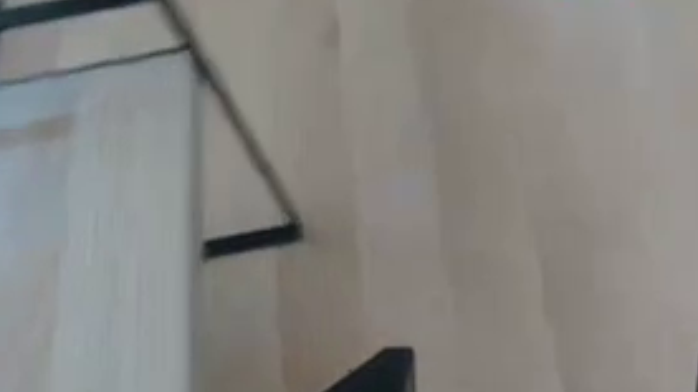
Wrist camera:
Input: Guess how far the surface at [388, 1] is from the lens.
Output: 537 millimeters
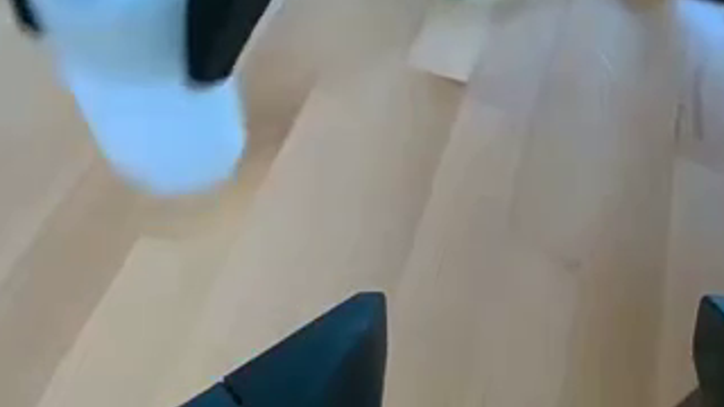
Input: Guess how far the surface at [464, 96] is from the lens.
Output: 478 millimeters
